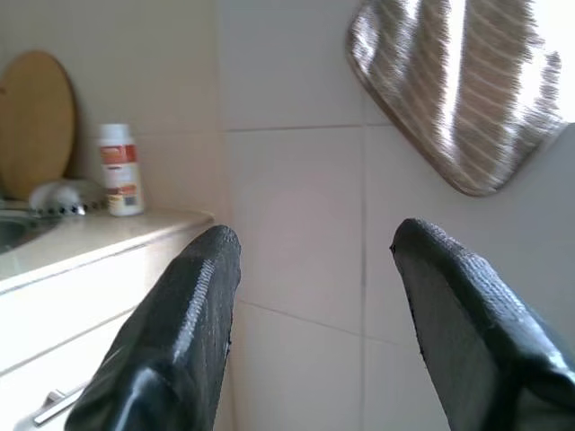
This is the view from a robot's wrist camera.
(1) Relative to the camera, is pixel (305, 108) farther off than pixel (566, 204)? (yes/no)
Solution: yes
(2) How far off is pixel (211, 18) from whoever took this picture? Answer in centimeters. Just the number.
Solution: 44.9
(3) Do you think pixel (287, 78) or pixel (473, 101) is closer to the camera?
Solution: pixel (473, 101)
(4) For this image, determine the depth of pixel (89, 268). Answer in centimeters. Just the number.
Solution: 36.6
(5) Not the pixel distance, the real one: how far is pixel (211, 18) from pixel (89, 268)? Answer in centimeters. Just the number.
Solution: 32.6
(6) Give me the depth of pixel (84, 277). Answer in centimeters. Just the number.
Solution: 36.2
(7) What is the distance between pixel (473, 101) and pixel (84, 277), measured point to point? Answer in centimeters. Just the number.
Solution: 39.6
